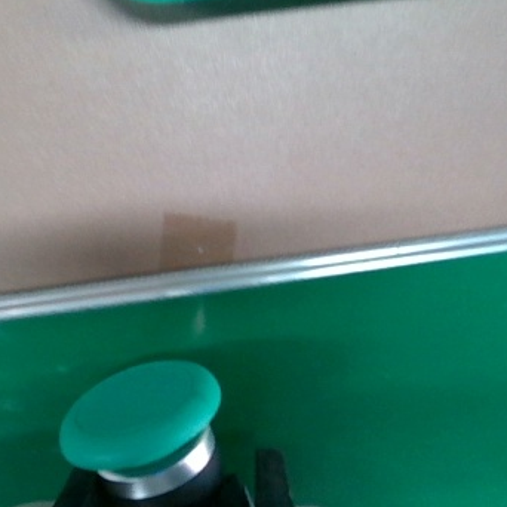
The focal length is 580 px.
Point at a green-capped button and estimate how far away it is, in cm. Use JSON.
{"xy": [150, 408], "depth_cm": 13.7}
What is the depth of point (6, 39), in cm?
21.1
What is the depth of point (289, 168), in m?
0.224
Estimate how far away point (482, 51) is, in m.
0.216
